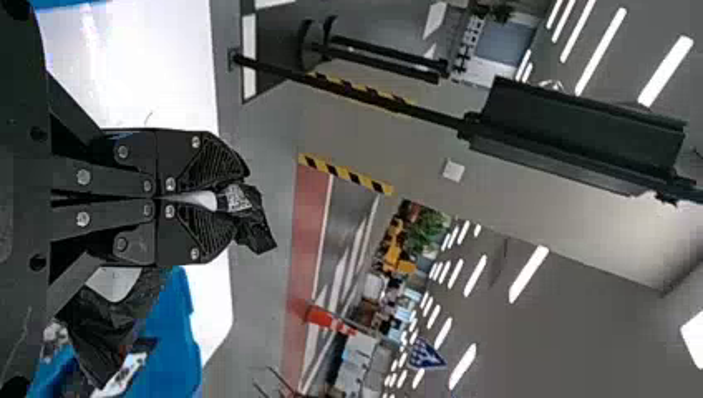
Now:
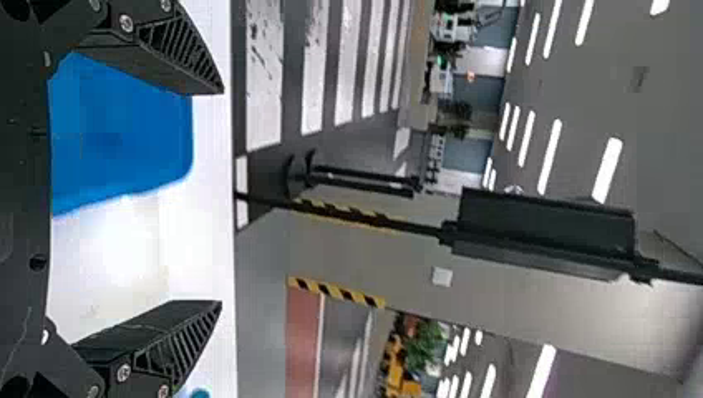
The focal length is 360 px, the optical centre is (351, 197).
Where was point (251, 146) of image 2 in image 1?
[260, 4]
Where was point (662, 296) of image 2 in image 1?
[677, 215]
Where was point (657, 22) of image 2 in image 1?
out of view
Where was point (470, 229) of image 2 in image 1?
[494, 125]
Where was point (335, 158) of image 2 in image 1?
[358, 29]
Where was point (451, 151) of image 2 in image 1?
[488, 37]
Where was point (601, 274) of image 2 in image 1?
[623, 187]
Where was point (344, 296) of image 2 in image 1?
[351, 179]
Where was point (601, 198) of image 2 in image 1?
[646, 103]
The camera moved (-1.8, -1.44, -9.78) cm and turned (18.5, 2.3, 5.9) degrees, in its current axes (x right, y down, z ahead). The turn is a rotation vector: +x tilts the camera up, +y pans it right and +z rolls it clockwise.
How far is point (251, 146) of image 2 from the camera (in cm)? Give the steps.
In image 1: (260, 4)
Lens distortion: small
With the camera's turn undone = (260, 4) rotated by (-18.5, -2.3, -5.9) degrees = (243, 144)
Disparity in x = 243 - 251 = -8 px, too small to triangulate
Depth: about 205.0 cm
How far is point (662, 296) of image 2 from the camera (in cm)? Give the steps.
In image 1: (677, 215)
Lens distortion: small
With the camera's turn undone = (677, 215) rotated by (-18.5, -2.3, -5.9) degrees = (674, 300)
Disparity in x = 674 - 662 = 12 px
Pixels from centre = 674 - 351 = 323 px
Depth = (focal length * move right - pixels from centre * move ahead) / disparity = (360 * (-1.8) - 323 * (-9.78)) / 12 = (-648 - (-3158.94)) / 12 = 2510.94 / 12 = 209.2 cm
